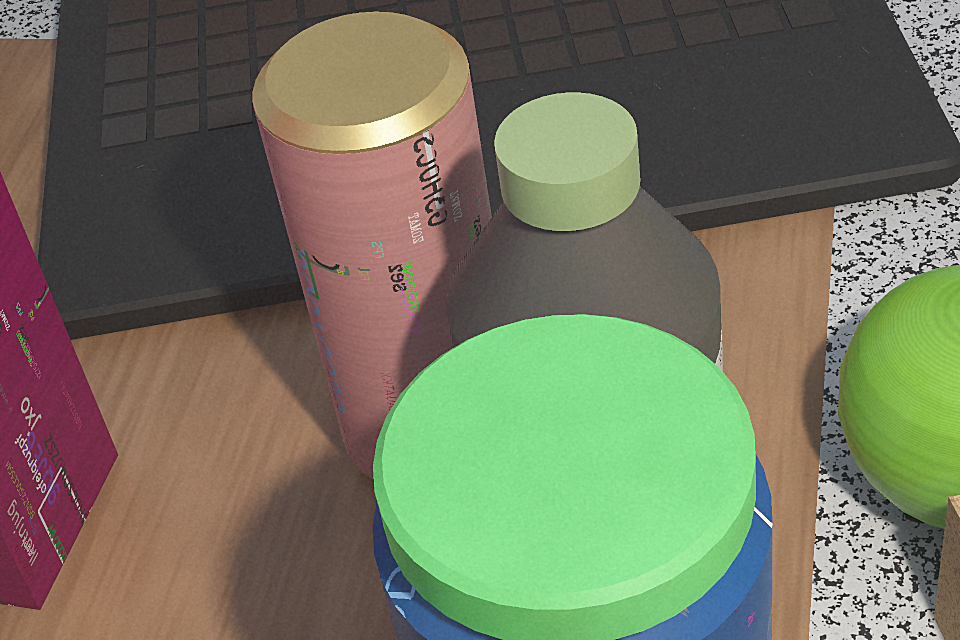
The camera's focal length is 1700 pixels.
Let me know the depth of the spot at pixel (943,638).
17.1 in

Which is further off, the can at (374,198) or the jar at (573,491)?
The can

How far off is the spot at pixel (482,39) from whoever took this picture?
24.2 in

